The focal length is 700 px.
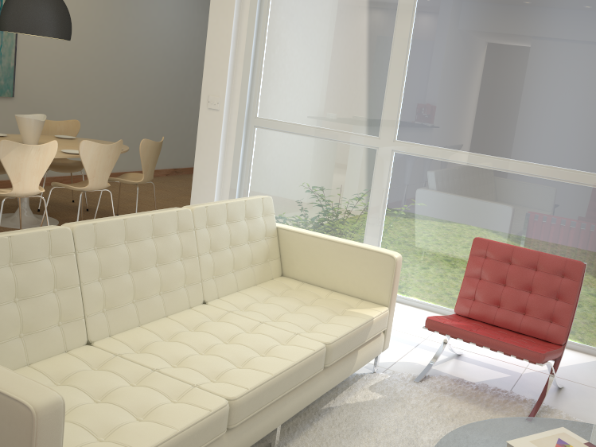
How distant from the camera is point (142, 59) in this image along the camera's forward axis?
9.56 meters

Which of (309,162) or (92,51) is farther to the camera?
(92,51)

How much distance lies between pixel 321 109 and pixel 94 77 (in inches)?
167

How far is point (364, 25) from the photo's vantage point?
550 centimetres

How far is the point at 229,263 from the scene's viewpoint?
387 centimetres

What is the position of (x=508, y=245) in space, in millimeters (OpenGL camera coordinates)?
(1300, -136, -4294)

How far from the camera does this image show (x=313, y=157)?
587cm

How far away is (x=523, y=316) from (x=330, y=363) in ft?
4.71

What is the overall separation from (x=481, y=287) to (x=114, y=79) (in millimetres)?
6407

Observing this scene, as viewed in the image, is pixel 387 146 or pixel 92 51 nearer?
pixel 387 146

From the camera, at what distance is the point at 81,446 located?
224 cm

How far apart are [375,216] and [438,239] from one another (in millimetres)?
545

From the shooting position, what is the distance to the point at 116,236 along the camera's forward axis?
10.4ft

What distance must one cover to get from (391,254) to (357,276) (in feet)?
0.82

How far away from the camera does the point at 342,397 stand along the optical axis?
378cm

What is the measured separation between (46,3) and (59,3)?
0.42 ft

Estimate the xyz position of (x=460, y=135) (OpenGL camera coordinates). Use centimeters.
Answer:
(122, 66, -522)

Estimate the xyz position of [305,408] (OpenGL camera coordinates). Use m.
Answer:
(0.04, -0.94, -3.60)

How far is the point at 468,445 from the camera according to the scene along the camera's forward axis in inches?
102

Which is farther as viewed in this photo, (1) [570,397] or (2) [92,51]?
(2) [92,51]

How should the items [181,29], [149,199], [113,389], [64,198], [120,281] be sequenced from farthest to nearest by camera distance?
[181,29], [149,199], [64,198], [120,281], [113,389]

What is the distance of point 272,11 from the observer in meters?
5.90

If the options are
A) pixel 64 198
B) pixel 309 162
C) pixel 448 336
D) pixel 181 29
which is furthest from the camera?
pixel 181 29
